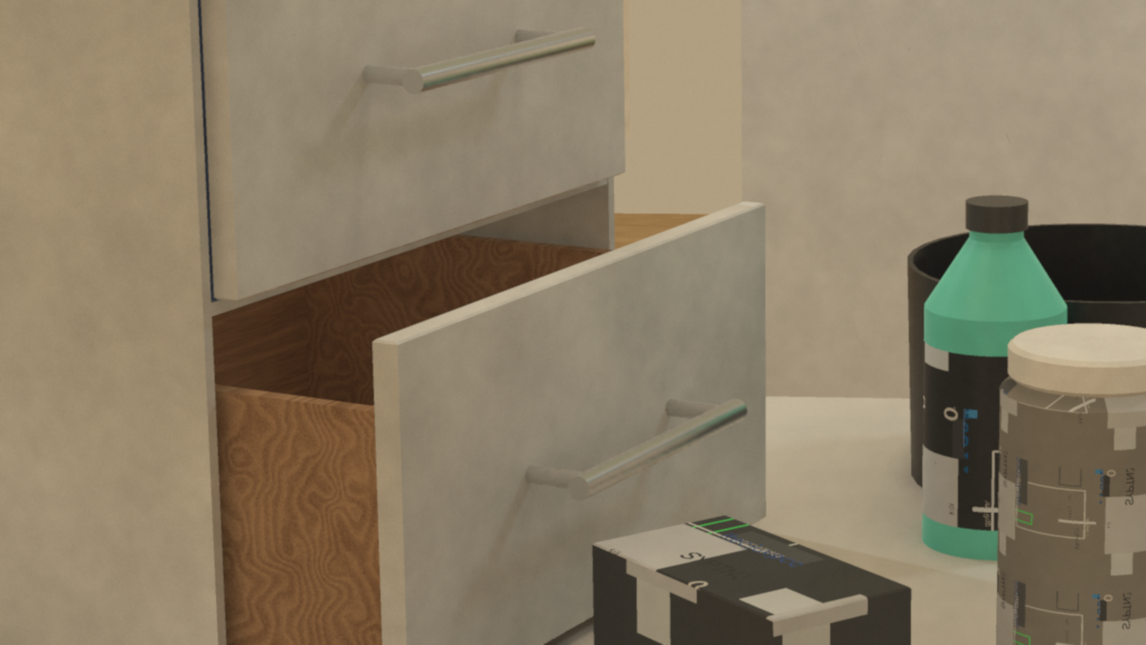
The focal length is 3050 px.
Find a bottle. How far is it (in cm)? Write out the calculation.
Pixel: (973, 371)
Edge pixels: (927, 545), (1027, 202)
Span in the image = √((1027 - 927)² + (545 - 202)²) = 357 px
Actual span ≈ 17.5 cm
Depth = focal length · actual span / span in the image = 3050 · 17.5 / 357 = 149.5 cm
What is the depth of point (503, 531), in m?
1.300
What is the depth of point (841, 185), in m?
2.845
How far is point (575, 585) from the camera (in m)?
1.359
